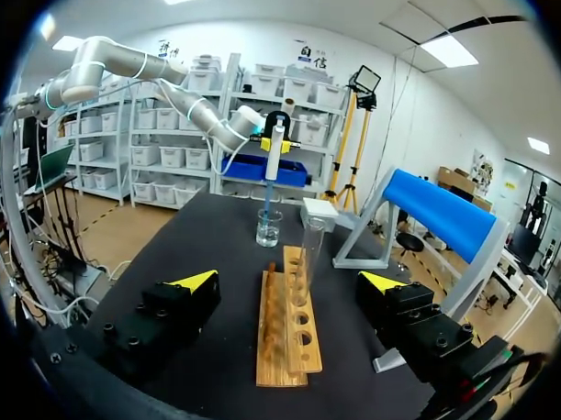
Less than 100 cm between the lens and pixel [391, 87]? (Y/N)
N
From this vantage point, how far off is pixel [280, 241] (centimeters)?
53.7
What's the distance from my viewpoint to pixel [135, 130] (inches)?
63.7
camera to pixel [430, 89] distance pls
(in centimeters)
190.7
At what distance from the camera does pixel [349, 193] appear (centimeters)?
206.6
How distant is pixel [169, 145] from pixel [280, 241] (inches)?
93.7
